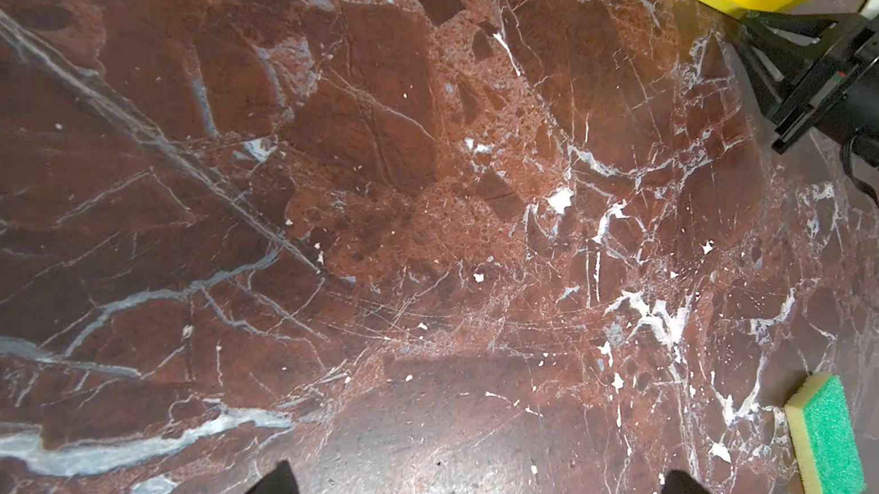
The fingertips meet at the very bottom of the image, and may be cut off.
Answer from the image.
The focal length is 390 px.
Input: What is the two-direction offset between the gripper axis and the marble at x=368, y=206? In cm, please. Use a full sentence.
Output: The alignment correction needed for the marble at x=368, y=206 in the gripper's own frame is 5.4 centimetres to the left and 2.8 centimetres up.
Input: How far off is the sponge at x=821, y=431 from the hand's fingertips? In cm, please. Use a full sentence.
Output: The straight-line distance between the gripper tips and the sponge at x=821, y=431 is 42.3 centimetres.
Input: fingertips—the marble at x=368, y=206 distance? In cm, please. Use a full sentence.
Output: Distance from the claw tips to the marble at x=368, y=206 is estimated at 14.1 centimetres.
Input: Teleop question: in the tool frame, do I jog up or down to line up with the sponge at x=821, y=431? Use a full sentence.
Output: In the end effector's frame, pointing straight at the sponge at x=821, y=431 requires the gripper to move down.
